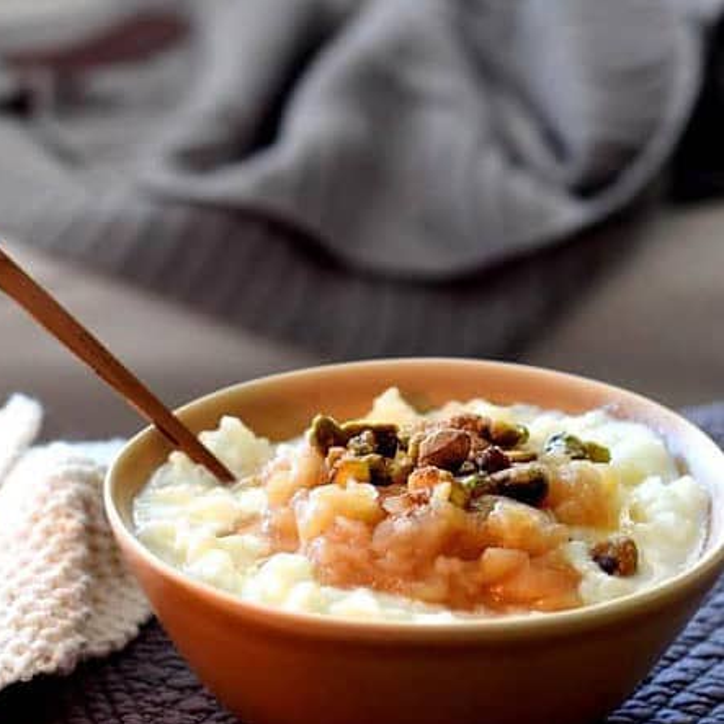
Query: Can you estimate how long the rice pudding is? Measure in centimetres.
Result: 13.9
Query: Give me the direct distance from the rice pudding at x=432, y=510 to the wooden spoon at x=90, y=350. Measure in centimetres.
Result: 9.9
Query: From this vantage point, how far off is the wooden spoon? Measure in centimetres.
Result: 74.3
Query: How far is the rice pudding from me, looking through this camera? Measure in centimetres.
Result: 70.3
